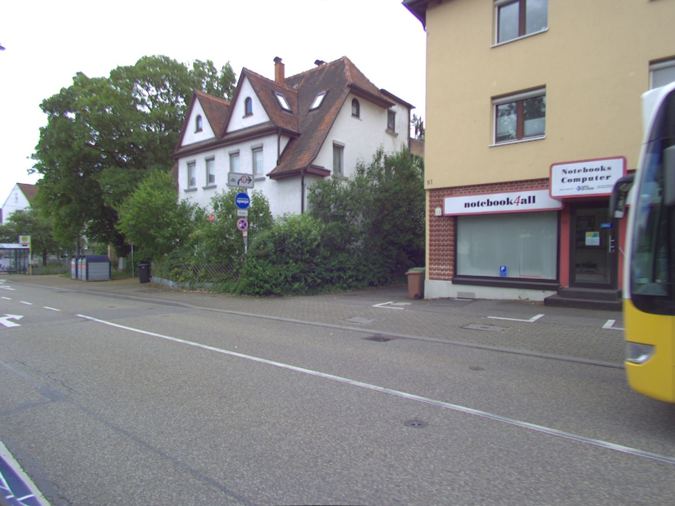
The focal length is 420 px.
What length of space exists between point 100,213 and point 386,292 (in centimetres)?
2246

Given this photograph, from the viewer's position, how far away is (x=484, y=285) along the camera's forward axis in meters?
12.5

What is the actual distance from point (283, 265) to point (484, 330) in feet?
26.2

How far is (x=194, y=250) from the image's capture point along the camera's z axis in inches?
747

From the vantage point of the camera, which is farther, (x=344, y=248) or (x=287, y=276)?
(x=344, y=248)

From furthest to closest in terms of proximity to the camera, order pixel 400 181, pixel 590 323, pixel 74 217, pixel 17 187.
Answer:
pixel 17 187 → pixel 74 217 → pixel 400 181 → pixel 590 323

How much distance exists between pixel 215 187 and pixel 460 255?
1296 cm

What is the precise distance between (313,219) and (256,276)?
4.14 meters

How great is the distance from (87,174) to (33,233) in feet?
58.7

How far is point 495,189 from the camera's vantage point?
40.4 feet

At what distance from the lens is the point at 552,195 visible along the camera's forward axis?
10458mm

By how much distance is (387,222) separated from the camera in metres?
19.2

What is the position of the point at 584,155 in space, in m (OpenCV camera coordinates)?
(6.23, -2.40, 10.82)

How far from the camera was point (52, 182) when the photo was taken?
30.3 metres

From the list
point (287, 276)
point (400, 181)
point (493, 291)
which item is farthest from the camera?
point (400, 181)

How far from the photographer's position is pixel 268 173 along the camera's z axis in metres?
18.5

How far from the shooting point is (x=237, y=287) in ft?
49.7

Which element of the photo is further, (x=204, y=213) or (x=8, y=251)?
(x=8, y=251)

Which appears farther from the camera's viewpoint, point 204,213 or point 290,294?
point 204,213

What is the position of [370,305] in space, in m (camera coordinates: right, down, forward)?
(1.00, 1.58, 13.09)

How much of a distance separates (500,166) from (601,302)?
4.34m

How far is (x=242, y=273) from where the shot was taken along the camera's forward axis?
1541 centimetres

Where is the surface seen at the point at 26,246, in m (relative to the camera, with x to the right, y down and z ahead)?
(-26.80, -0.52, 35.47)
